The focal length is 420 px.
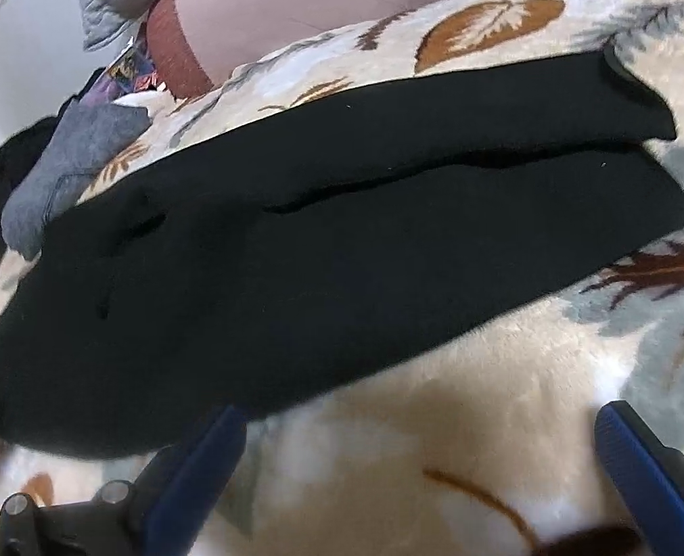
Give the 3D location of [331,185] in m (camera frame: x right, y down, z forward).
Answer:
(-0.006, -0.045, 0.200)

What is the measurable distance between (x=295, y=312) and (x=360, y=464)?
6.7cm

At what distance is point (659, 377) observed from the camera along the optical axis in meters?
0.099

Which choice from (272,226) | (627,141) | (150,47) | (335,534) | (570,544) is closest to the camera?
(570,544)

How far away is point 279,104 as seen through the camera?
331 millimetres

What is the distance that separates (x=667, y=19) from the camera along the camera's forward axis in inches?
7.44

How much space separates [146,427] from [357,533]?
0.116 metres

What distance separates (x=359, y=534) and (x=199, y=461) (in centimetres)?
6.0

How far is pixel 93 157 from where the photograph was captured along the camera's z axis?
457 millimetres

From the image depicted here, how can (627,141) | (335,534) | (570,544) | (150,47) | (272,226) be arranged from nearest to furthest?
(570,544) → (335,534) → (627,141) → (272,226) → (150,47)

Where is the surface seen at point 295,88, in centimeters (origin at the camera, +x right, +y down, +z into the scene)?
(-4.5, -16.4, 33.7)

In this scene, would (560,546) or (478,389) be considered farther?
(478,389)

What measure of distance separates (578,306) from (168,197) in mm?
230

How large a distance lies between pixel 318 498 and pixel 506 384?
7.4 centimetres

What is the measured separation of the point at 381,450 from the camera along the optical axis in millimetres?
129

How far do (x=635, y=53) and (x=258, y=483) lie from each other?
30.9cm

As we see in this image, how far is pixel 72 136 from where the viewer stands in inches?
19.36

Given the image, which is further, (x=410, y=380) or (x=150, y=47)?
(x=150, y=47)

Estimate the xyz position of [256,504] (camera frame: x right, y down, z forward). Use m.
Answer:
(-0.035, 0.082, 0.136)

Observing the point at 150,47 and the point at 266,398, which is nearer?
the point at 266,398

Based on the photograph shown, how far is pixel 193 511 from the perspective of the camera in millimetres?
79

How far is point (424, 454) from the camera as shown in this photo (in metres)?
0.121

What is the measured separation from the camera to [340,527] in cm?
11.8
